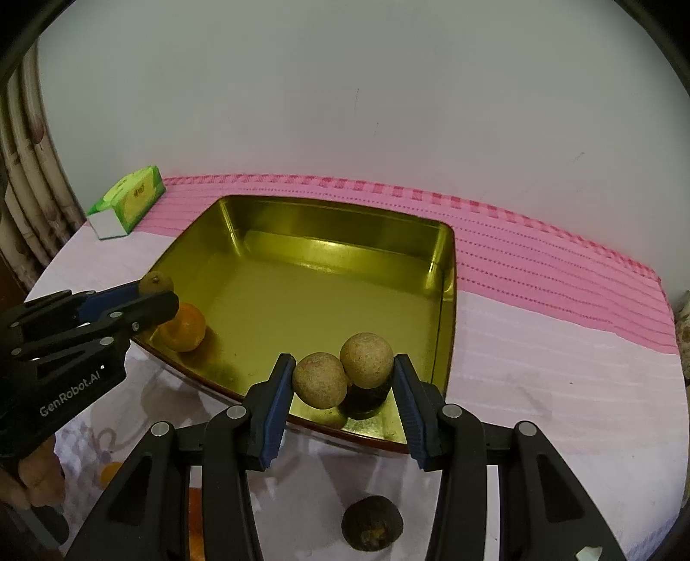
What is the direct line distance between the point at (x=359, y=79) and the point at (x=315, y=365)? (in inches) Return JSON.
=> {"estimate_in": 12.2}
How far into the scene is the point at (x=510, y=172), counting from the camera? (in inches) Return JSON.
=> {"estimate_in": 10.1}
Which one is more in the foreground, the point at (x=403, y=179) or the point at (x=359, y=79)? Return JSON.
=> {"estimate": "point at (x=359, y=79)"}
How far does the point at (x=308, y=70) lie from the point of view of this shot? (in inches) Return JSON.
=> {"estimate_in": 9.4}
Camera distance of the point at (x=421, y=231)? (in inches) Return JSON.
=> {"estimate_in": 8.5}
The point at (x=315, y=365) or the point at (x=324, y=245), which one's closer? Return JSON.
=> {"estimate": "point at (x=315, y=365)"}
